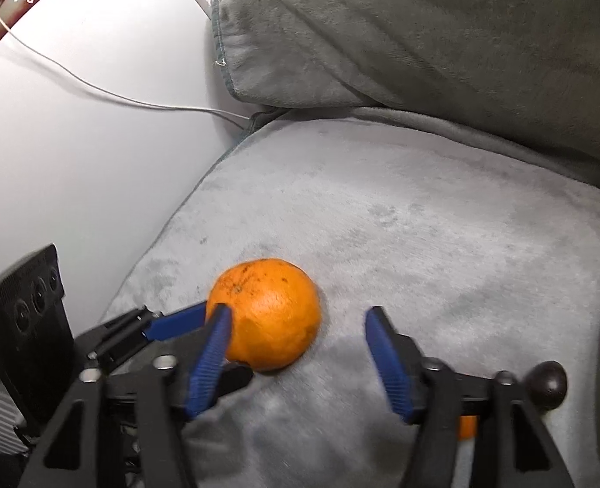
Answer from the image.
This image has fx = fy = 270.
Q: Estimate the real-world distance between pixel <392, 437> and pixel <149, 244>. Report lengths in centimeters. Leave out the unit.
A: 35.7
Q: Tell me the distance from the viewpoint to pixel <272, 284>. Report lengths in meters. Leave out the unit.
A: 0.142
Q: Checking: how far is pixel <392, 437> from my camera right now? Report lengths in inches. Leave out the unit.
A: 4.2
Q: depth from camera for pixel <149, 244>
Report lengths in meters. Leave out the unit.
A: 0.333
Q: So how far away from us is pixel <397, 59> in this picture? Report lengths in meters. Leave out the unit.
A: 0.166
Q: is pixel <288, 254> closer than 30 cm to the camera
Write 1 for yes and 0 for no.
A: 1
